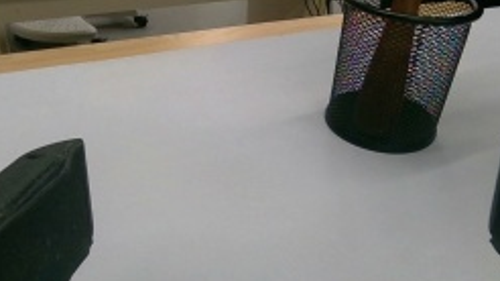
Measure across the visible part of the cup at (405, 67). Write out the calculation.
Actual span ≈ 7.4 cm
Edges: (338, 58), (453, 75)
Span in pixels = √((453 - 338)² + (75 - 58)²) = 116 px
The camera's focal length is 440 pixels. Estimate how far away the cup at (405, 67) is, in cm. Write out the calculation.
Depth = focal length · actual span / span in pixels = 440 · 7.4 / 116 = 28.1 cm
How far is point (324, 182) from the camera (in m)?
0.28
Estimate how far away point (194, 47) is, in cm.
45.1
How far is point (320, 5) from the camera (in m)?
1.74
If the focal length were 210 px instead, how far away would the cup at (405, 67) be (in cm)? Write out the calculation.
Depth = focal length · actual span / span in pixels = 210 · 7.4 / 116 = 13.4 cm
